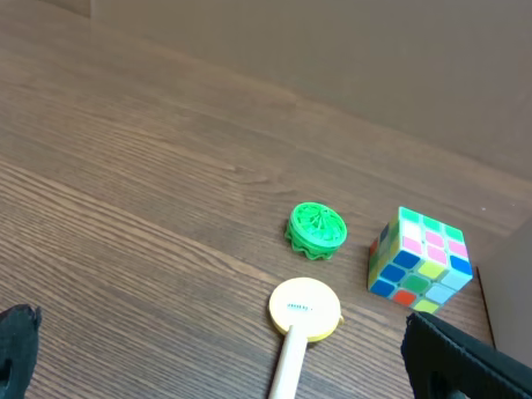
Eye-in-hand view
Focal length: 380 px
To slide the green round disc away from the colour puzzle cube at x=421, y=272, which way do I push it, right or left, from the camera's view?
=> left
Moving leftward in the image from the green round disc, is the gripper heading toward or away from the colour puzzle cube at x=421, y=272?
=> away from
